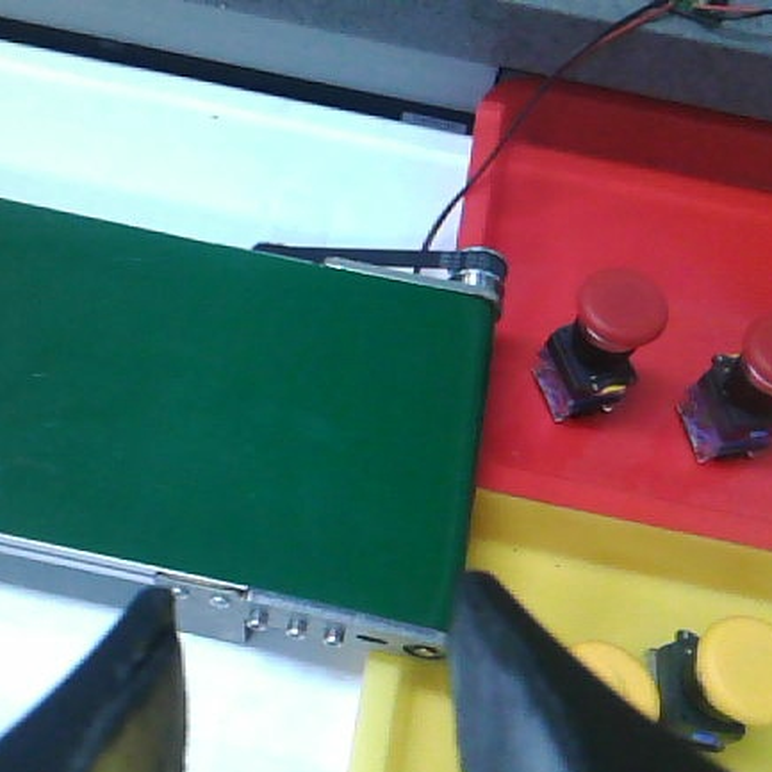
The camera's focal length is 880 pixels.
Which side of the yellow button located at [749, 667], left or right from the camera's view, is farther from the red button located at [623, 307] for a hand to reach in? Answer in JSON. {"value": "right"}
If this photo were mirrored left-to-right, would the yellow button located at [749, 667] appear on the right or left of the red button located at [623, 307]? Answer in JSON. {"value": "left"}
